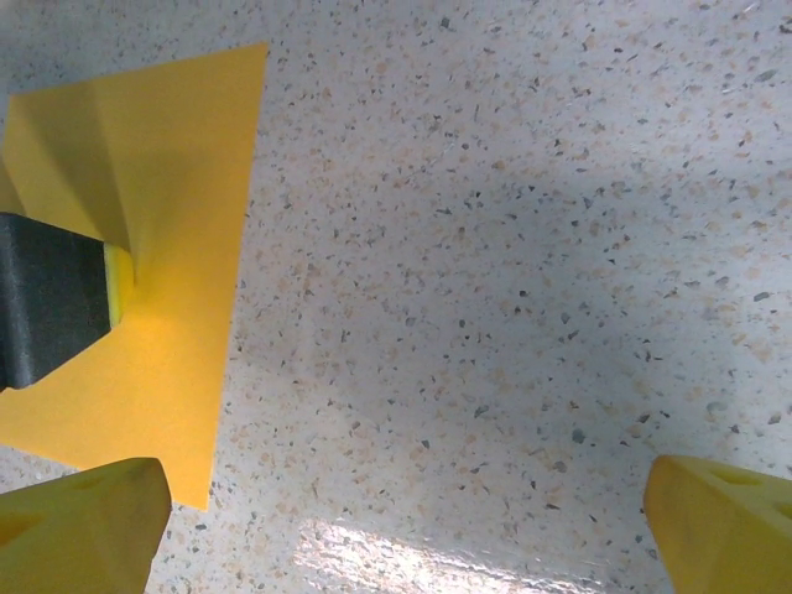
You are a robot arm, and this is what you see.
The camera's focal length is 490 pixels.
Relative to the gripper, the paper at 133,160 is on the left.
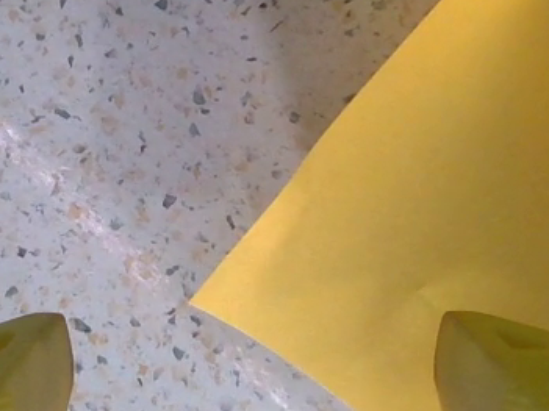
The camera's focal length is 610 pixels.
Relative to the gripper, the paper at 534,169 is on the right.
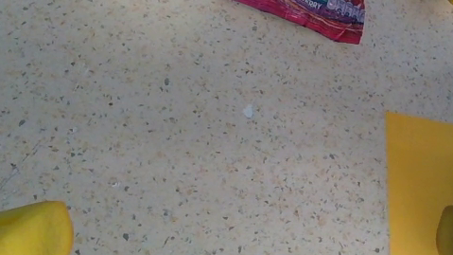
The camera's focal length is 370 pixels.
Relative to the gripper, the paper at 444,165 is on the right.
